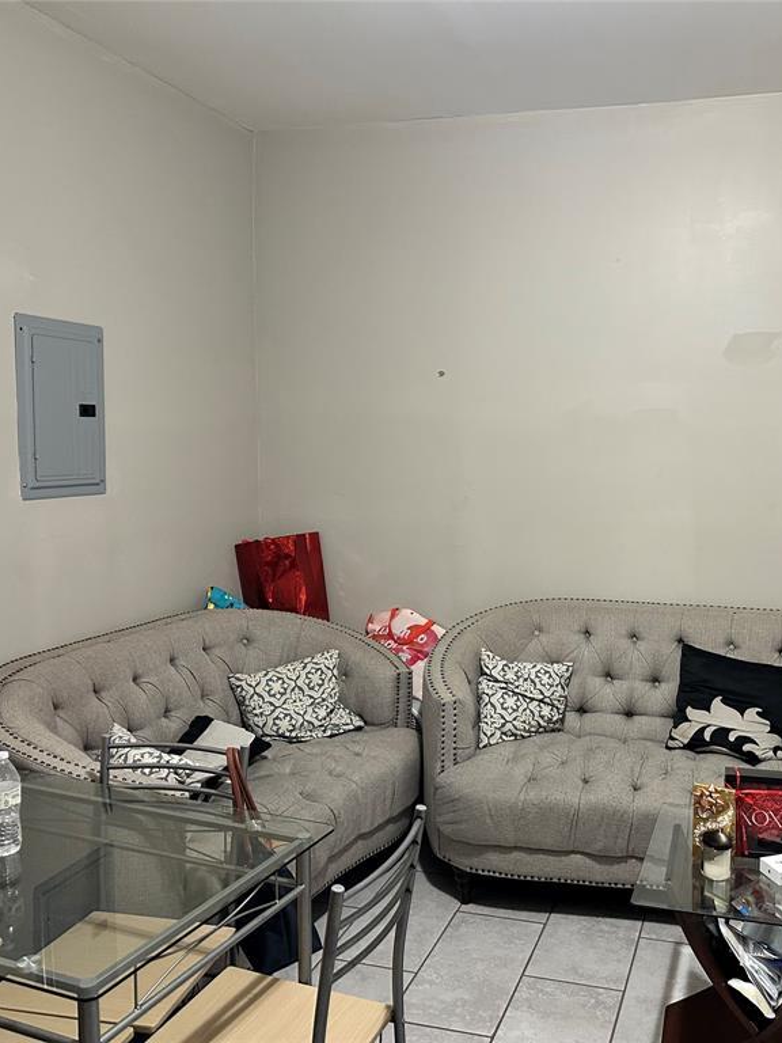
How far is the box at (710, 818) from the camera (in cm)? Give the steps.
Endpoints: (699, 783), (699, 848)
Actual size: about 16.6 cm
Apparent size = 848 - 783 = 65 px
Focal length: about 960 px
Depth = focal length * actual size / apparent size = 960 * 16.6 / 65 = 245.2 cm
